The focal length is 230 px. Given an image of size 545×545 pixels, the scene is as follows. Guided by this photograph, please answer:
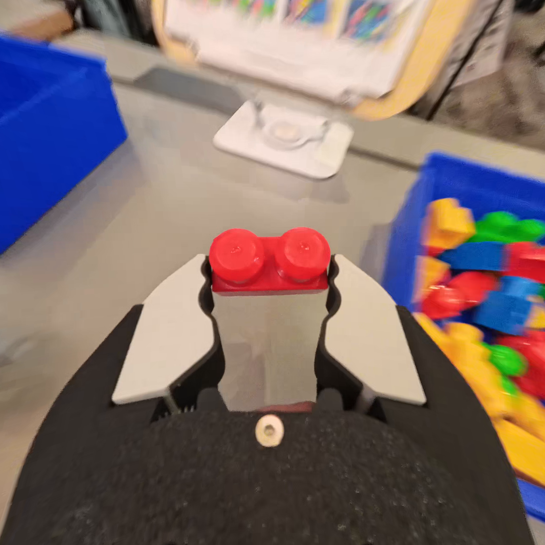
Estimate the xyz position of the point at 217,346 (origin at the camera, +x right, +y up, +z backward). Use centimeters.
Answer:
(-1.8, -2.3, -7.3)

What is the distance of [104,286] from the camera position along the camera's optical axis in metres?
0.266

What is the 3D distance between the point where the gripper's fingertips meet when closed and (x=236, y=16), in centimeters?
30.4

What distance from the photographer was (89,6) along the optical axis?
2.851ft

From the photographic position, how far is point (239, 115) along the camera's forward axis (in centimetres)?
44.7

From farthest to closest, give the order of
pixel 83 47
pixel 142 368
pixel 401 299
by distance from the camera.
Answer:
pixel 83 47, pixel 401 299, pixel 142 368

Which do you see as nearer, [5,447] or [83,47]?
[5,447]

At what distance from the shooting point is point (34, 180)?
0.280m

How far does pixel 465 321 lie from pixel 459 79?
7.439 ft

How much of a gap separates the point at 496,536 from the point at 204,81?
2.274 feet

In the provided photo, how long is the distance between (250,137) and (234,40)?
0.150 m

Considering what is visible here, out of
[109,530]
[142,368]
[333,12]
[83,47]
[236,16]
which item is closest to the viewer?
[109,530]

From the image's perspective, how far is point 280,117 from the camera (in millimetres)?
447

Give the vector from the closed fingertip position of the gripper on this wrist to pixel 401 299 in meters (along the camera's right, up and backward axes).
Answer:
(0.108, -0.032, -0.047)

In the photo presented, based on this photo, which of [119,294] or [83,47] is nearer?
[119,294]

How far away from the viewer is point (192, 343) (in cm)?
7.3

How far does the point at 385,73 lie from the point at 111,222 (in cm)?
37.5

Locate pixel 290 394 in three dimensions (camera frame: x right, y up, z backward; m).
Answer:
(0.018, -0.120, -0.224)

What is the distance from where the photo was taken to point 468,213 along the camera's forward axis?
0.956ft

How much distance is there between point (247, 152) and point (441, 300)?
0.358 m

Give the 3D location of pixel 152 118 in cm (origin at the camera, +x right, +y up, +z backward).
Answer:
(-22.5, 29.0, -43.1)

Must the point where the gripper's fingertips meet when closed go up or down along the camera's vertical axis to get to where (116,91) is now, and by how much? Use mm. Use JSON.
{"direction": "up", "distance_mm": 359}

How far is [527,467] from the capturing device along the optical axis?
0.179 metres

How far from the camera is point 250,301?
269 millimetres

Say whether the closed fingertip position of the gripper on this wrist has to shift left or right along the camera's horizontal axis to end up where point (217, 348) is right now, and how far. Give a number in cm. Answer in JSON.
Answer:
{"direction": "left", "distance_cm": 1.7}

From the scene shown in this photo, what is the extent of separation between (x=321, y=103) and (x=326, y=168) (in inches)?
4.65
